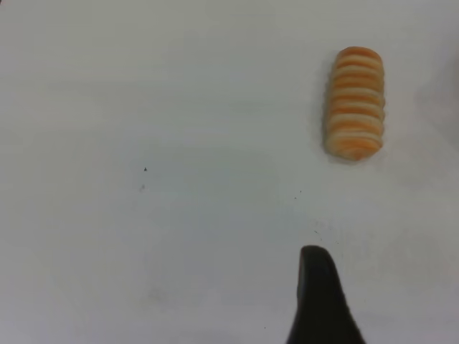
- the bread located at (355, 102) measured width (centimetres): 6.5
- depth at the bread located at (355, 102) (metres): 0.488
